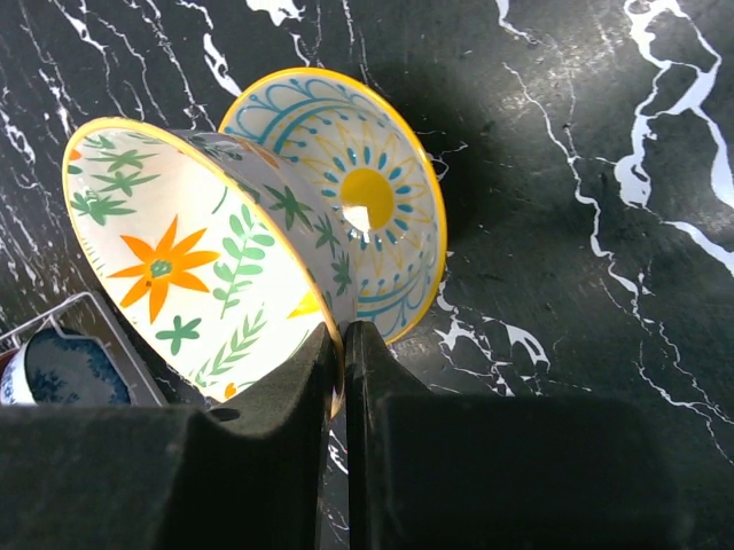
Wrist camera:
What's the camera's distance to the spot at (x=678, y=366) (centimeters)? Roughly is fine. Leave out the unit.
19
How far away does the spot at (x=145, y=303) sit from the point where this was shot (centimeters)? Roughly is fine. Leave out the unit.
19
Camera-to-spot at (x=227, y=248) range (centimeters)? Roughly is fine. Leave out the unit.
20
Report the depth value at the spot at (x=119, y=284). Measure in centimeters. Roughly is fine. Leave out the unit.
18
what depth is the spot at (x=510, y=67) at
Measure in centimeters. Roughly is fine. Leave out the unit.
18
